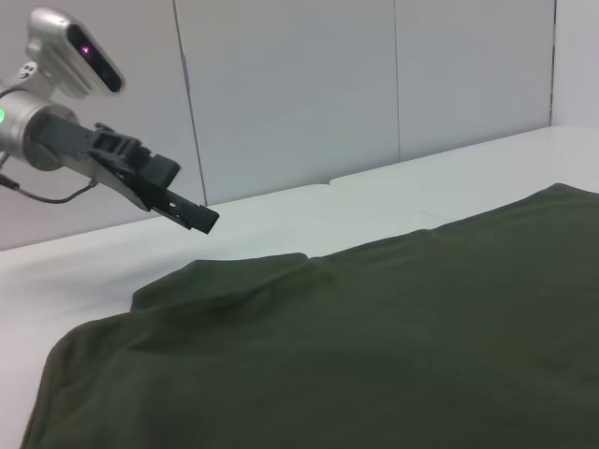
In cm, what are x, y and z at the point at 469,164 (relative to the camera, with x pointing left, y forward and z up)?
(-29.1, 100.6, 11.0)

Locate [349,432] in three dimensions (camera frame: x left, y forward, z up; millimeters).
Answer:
(-27, 342, -124)

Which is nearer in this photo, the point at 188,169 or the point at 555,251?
the point at 555,251

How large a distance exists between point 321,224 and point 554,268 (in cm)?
30.5

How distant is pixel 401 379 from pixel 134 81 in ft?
1.965

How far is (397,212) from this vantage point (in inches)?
30.45

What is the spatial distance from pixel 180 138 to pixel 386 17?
16.30 inches

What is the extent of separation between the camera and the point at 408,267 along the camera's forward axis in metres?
0.586

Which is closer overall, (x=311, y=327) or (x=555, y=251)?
(x=311, y=327)

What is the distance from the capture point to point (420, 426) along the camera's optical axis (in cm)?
34.3

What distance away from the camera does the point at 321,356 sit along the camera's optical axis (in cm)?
42.8

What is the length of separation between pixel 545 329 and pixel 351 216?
37.3cm

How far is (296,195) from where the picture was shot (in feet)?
3.007

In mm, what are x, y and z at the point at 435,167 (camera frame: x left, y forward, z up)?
(-232, 1007, 104)

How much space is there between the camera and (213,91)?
33.93 inches

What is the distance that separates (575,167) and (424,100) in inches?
11.73

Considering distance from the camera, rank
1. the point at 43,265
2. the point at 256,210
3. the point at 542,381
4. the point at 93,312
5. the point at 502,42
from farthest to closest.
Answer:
the point at 502,42 → the point at 256,210 → the point at 43,265 → the point at 93,312 → the point at 542,381

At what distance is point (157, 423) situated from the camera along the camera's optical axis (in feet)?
1.201

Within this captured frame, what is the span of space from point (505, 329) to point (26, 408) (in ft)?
1.187

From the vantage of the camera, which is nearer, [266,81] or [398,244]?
[398,244]

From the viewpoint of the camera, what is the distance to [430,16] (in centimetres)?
102.1

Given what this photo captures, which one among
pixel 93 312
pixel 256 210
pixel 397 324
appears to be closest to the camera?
pixel 397 324

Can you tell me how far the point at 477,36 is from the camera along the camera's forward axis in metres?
1.085
